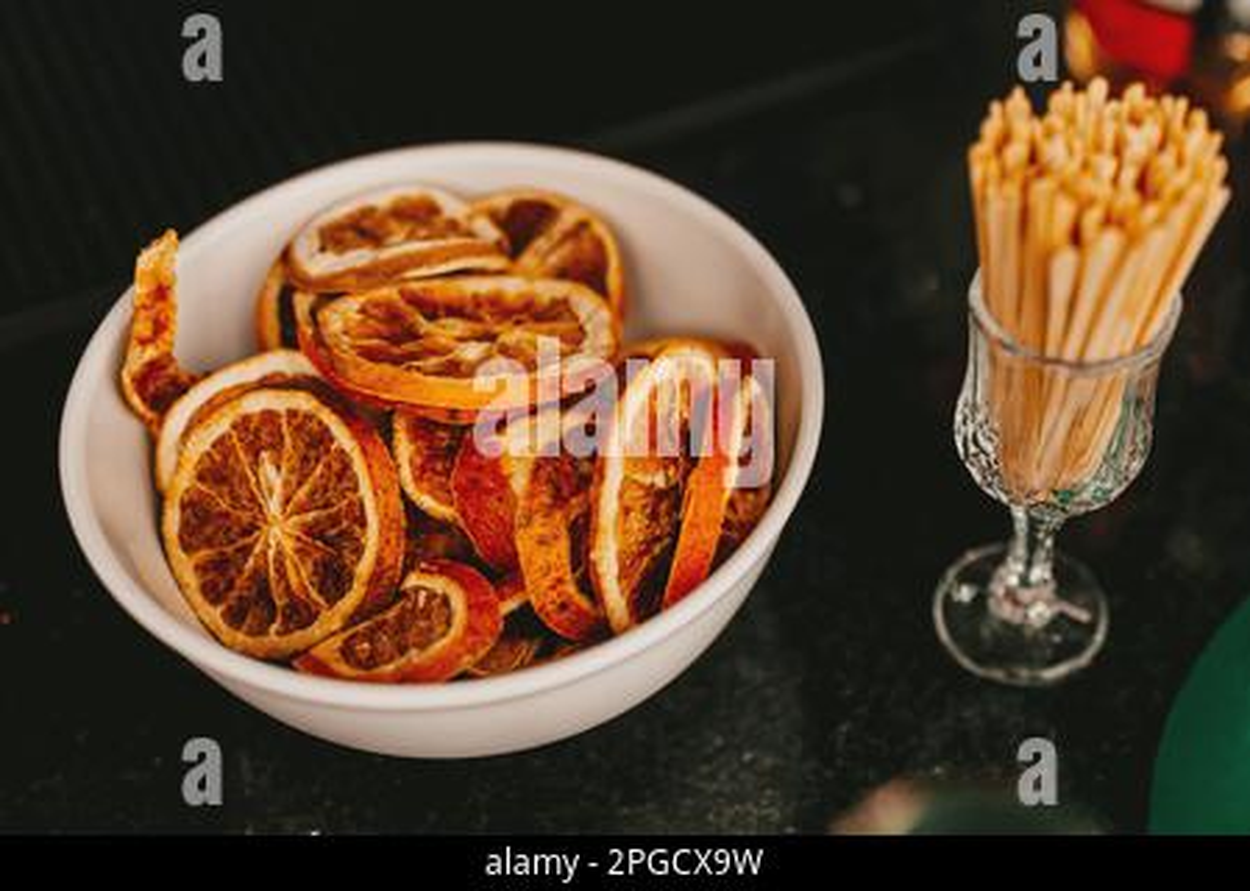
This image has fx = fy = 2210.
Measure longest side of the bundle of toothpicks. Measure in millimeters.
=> I'd say 79 mm.
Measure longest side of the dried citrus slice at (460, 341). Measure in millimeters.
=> I'd say 70 mm.
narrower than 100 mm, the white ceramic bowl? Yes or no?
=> no
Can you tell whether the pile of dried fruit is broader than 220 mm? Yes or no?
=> no
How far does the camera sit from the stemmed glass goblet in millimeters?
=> Maybe 462 mm.
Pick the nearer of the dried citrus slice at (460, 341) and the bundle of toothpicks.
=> I'd say the bundle of toothpicks.
